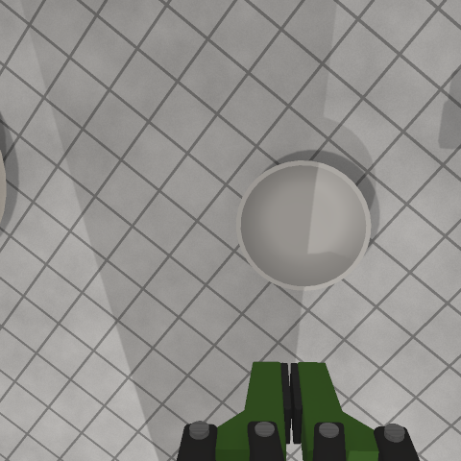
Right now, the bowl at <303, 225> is twenty-two centimetres from the gripper tips.
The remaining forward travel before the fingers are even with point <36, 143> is twenty-five centimetres.
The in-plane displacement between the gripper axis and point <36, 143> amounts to sixteen centimetres left and one centimetre up.
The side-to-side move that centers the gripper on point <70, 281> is fourteen centimetres left.
